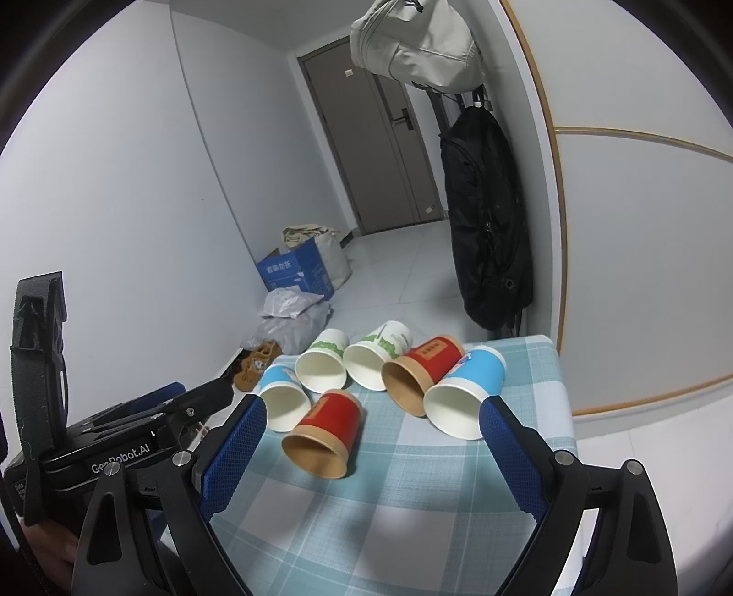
Please report the distance between the lens and pixel [435, 413].
[A] 27 cm
[B] 16 cm
[C] 46 cm
[D] 9 cm
[A] 27 cm
Of pixel [263, 151] and pixel [415, 219], is the latter farther from the camera?
[A] Yes
[B] No
[A] Yes
What's the range from the camera to pixel [363, 251]?
[A] 227 cm
[B] 343 cm
[C] 520 cm
[D] 788 cm
[A] 227 cm
What's the camera's distance to pixel [421, 268]?
[A] 89 cm
[B] 311 cm
[C] 167 cm
[D] 48 cm
[C] 167 cm
Is pixel [491, 321] less than 140 cm away from where the picture was taken?
[A] Yes
[B] No
[A] Yes
So how far away from us is pixel [433, 427] in this picture?
[A] 44 cm
[B] 68 cm
[C] 28 cm
[C] 28 cm
